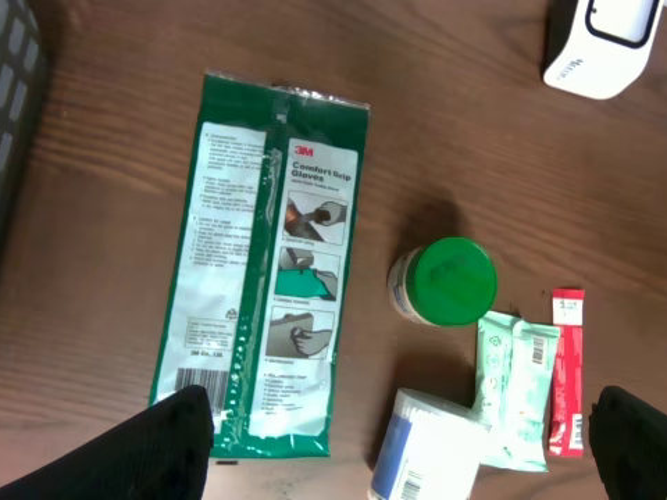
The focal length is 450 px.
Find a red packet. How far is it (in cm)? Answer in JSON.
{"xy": [566, 442], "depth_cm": 42.0}
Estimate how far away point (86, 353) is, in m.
0.335
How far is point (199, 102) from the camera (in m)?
0.378
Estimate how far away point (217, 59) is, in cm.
38.6
